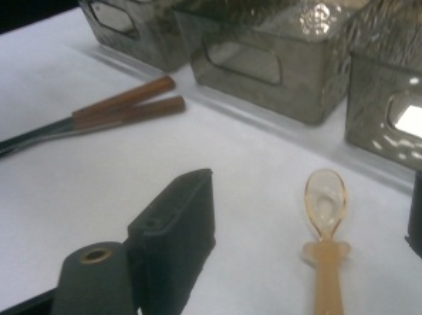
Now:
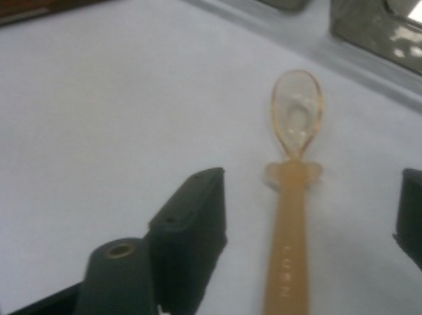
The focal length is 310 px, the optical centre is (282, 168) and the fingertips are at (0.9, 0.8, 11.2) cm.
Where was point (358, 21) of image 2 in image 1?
[367, 132]
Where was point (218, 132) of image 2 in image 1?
[260, 217]
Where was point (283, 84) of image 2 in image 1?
[314, 179]
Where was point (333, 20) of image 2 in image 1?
[347, 131]
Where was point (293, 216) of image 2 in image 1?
[330, 286]
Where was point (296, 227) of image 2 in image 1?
[333, 296]
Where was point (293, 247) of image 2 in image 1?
[333, 312]
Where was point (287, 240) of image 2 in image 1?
[327, 306]
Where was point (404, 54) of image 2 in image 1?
[406, 157]
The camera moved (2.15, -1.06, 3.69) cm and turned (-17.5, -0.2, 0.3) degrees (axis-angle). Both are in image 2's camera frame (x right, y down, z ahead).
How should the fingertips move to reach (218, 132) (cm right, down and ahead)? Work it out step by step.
Same point in image 1: (260, 217)
Lens distortion: small
Without the rotation = (260, 217) rotated by (17.5, 0.2, -0.3) degrees = (261, 122)
Parallax in x = 261 − 218 = 43 px
Pixels from centre = 261 − 282 = -21 px
Depth = (focal length × move right − pixels from centre × move ahead) / parallax = (310 × 2.15 − (-21) × 3.69) / 43 = (666.5 − (-77.49)) / 43 = 743.99 / 43 = 17.3 cm
Right of the camera = (x − centre x) × depth / focal length = (218 − 282) × 17.3 / 310 = -3.6 cm
Down from the camera = (y − centre y) × depth / focal length = (132 − 168) × 17.3 / 310 = -2.0 cm
Offset = (right, down, depth) − fingertips = (-3.6, -2.0, 17.3) − (0.9, 0.8, 11.2) = (-4.5, -2.8, 6.1) cm
Would the fingertips close on that exact spot? no
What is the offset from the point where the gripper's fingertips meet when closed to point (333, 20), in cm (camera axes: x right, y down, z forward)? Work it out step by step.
Same point in image 1: (347, 131)
Lens distortion: small
Without the rotation = (347, 131) rotated by (17.5, 0.2, -0.3) degrees = (354, 28)
Parallax in x = 354 − 333 = 21 px
Pixels from centre = 354 − 282 = 72 px
Depth = (focal length × move right − pixels from centre × move ahead) / parallax = (310 × 2.15 − 72 × 3.69) / 21 = (666.5 − 265.68) / 21 = 400.82 / 21 = 19.1 cm
Right of the camera = (x − centre x) × depth / focal length = (333 − 282) × 19.1 / 310 = 3.1 cm
Down from the camera = (y − centre y) × depth / focal length = (20 − 168) × 19.1 / 310 = -9.1 cm
Offset = (right, down, depth) − fingertips = (3.1, -9.1, 19.1) − (0.9, 0.8, 11.2) = (2.2, -9.9, 7.9) cm
Would the fingertips close on that exact spot? no
